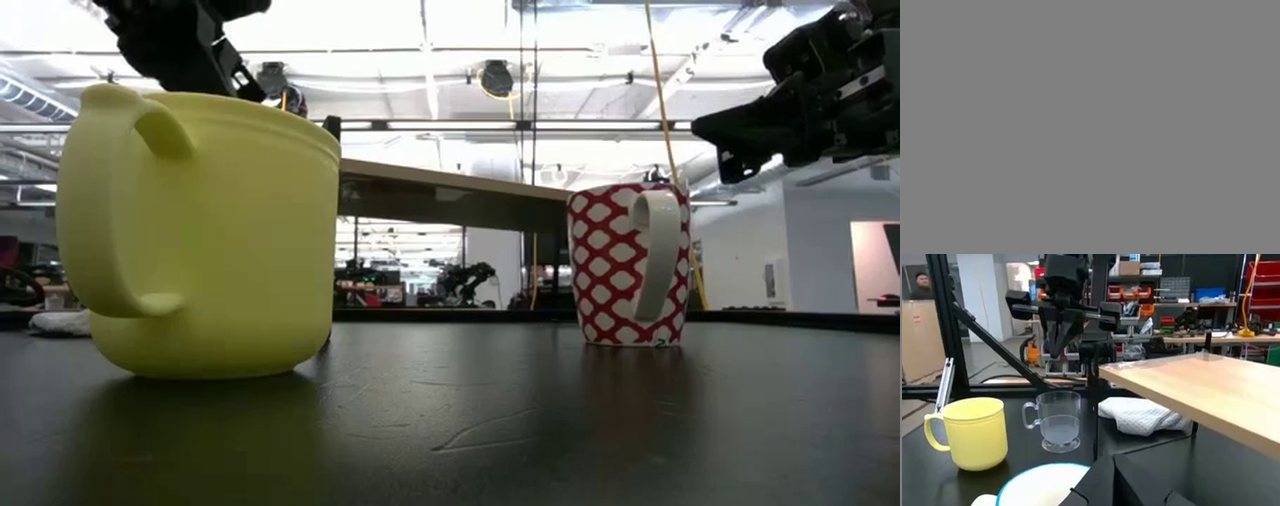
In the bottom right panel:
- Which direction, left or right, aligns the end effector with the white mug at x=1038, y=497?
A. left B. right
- A
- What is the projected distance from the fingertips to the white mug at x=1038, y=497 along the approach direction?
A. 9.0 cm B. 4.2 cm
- A
